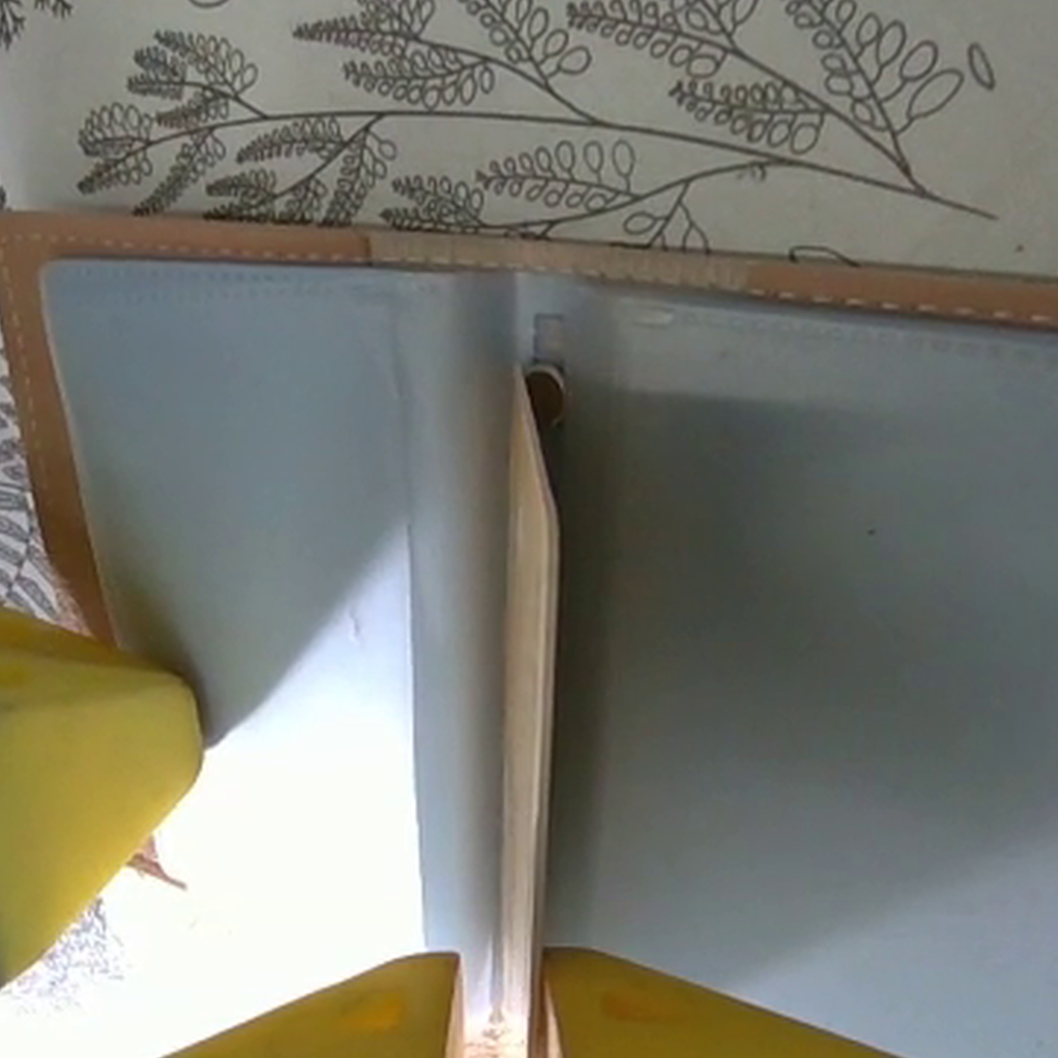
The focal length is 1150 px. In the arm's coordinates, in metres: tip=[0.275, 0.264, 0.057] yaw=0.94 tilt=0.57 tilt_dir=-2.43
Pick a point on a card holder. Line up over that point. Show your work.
Card holder: pixel (886, 719)
Spot straight below the gripper: (701, 782)
Offset right in the image ≈ 0.020 m
Offset up in the image ≈ 0.012 m
Image right, in the arm's axes = (cos(yaw), sin(yaw)) = (cos(0.94), sin(0.94)) = (0.590, 0.808)
Image up, in the arm's axes = (-sin(yaw), cos(yaw)) = (-0.808, 0.590)
Move = offset right * image right + offset up * image up = 0.020 * (0.590, 0.808) + 0.012 * (-0.808, 0.590) = (0.002, 0.023) m
Target = tip + move = (0.275, 0.264) + (0.002, 0.023) = (0.277, 0.287) m
Distance to move = sqrt(0.002^2 + 0.023^2) = 0.023 m
Lined up to begin with (within 0.02 m)? 0.023 >= 0.02, so no
